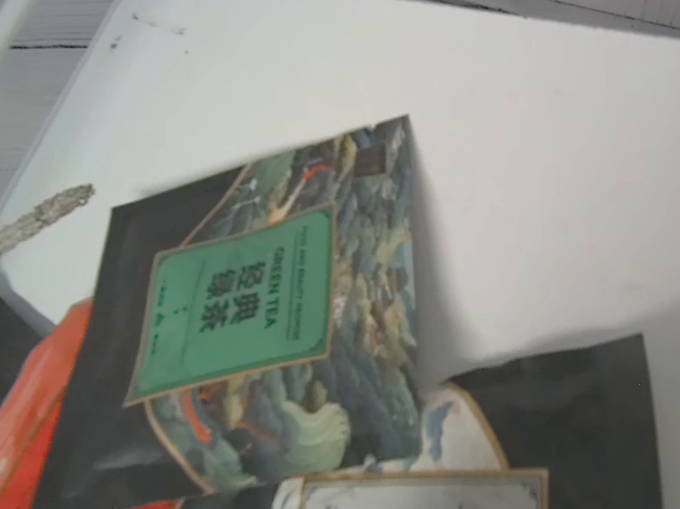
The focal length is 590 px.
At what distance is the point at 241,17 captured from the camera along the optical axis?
7.93 inches

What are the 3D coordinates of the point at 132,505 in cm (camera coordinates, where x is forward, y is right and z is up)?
(15.3, -4.3, -5.3)

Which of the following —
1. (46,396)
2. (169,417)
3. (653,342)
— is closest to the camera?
(653,342)

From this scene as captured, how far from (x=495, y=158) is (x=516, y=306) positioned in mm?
34

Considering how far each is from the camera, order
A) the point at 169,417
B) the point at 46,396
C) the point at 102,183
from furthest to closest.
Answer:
1. the point at 102,183
2. the point at 46,396
3. the point at 169,417

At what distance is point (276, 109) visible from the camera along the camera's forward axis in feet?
0.587

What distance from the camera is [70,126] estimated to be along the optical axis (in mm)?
230

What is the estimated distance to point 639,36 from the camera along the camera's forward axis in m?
0.121

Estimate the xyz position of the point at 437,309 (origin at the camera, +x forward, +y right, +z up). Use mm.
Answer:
(131, 22, -12)

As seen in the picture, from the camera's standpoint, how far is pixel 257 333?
0.149 metres

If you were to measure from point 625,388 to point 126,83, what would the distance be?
0.185 metres

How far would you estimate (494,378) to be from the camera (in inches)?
4.42

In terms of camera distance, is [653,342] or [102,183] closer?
[653,342]

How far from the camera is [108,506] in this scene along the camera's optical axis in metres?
0.157

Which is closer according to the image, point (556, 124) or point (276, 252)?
point (556, 124)

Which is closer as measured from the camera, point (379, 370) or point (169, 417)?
point (379, 370)

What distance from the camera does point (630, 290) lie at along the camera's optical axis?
0.350 ft

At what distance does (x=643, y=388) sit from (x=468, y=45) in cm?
9.2

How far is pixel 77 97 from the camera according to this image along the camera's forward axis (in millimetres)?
233

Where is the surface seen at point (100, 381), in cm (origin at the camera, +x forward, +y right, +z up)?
(17.4, -5.6, -3.0)

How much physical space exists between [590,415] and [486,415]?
0.020m

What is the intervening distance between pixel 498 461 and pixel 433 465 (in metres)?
0.013

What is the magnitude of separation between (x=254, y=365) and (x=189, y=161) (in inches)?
2.80
